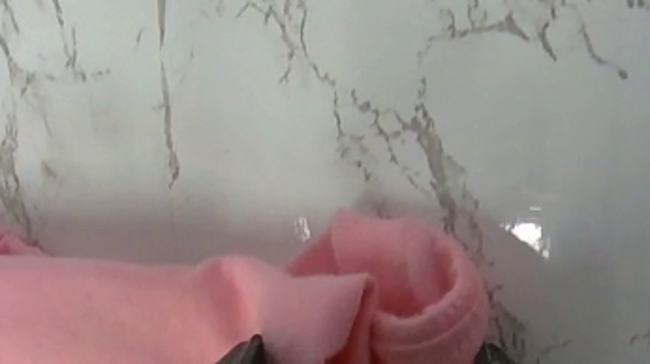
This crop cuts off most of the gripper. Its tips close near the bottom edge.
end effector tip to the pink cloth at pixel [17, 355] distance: 102 millimeters
